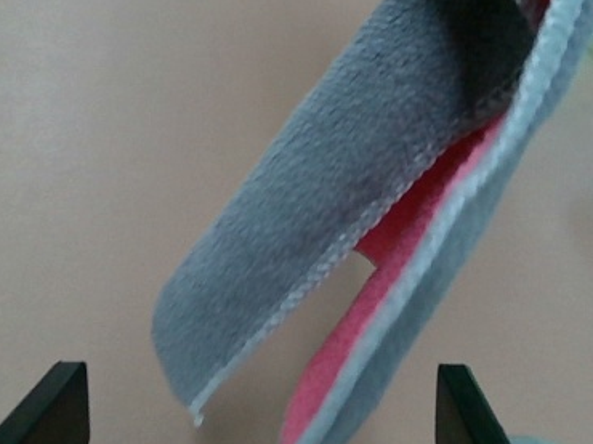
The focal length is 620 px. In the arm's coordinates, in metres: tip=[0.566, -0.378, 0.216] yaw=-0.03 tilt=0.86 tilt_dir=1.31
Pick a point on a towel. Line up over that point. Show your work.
Towel: at (391, 162)
Going straight down, the gripper lands: below the image
Gap right in the image ≈ 0.019 m
Gap up in the image ≈ 0.035 m
Image right, in the arm's axes = (cos(yaw), sin(yaw)) = (cos(-0.03), sin(-0.03)) = (1.000, -0.030)
Image up, in the arm's axes = (-sin(yaw), cos(yaw)) = (0.030, 1.000)
Move = gap right · image right + gap up · image up = 0.019 · (1.000, -0.030) + 0.035 · (0.030, 1.000) = (0.020, 0.034) m
Target = tip + move = (0.566, -0.378) + (0.020, 0.034) = (0.586, -0.344) m
Distance to move = √(0.020² + 0.034²) = 0.039 m
Lined up already (within 0.02 m)? 0.039 ≥ 0.02, so no
